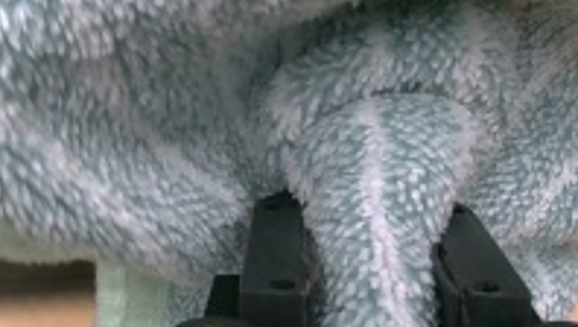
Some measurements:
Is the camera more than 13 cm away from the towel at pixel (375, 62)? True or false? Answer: False
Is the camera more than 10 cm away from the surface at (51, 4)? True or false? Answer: False
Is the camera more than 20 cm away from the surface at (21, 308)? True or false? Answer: False
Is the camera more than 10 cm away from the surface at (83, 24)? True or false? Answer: False
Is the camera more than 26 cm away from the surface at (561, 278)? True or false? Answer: False
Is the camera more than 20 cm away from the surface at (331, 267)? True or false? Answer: False
